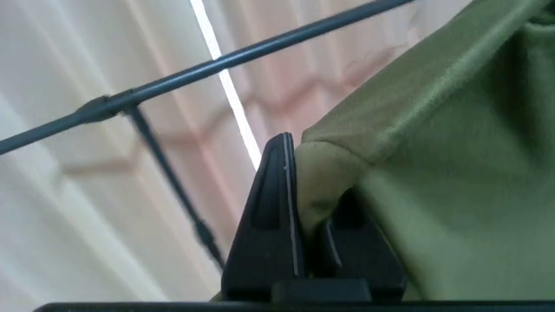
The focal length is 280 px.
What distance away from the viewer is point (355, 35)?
26.85 inches

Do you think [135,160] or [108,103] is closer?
[108,103]

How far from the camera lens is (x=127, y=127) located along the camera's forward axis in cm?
66.1

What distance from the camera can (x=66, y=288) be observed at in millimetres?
759

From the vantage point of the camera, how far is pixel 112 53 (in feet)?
1.805

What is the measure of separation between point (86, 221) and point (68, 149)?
195mm

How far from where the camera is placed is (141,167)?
694 millimetres

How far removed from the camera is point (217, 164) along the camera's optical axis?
0.749 meters

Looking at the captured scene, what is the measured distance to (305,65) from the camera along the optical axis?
66.8 centimetres

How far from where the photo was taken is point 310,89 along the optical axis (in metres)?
0.699

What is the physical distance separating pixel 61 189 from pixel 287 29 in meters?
0.613

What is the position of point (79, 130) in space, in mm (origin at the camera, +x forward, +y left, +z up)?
(604, 413, 55)

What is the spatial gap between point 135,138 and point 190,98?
0.530 feet

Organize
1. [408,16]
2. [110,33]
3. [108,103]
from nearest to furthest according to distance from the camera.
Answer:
[108,103]
[110,33]
[408,16]

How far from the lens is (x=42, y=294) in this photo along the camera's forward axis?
2.454ft

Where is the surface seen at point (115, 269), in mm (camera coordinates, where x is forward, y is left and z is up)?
(794, 442, -314)

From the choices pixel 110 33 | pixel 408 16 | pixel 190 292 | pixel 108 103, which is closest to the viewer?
pixel 108 103

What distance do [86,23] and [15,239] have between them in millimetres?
533

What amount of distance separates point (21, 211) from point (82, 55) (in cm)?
40.7

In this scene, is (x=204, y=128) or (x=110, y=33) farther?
(x=204, y=128)

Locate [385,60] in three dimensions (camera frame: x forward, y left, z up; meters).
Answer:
(0.722, -0.279, 0.243)

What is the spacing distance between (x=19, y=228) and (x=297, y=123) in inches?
27.62
